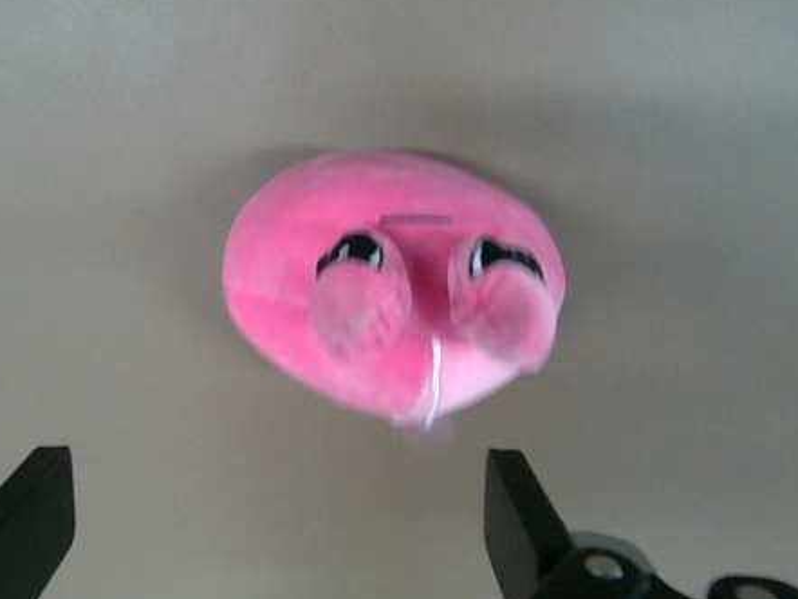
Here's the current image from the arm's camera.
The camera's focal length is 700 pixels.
[request] How much further along its pointing direction must the tool tip go to reach the level of the toy? Answer in cm. Just the number.
[reply] 13.2
[request] Measure the sideways offset of the toy from the jaws. Answer in cm.
[reply] right 3.7
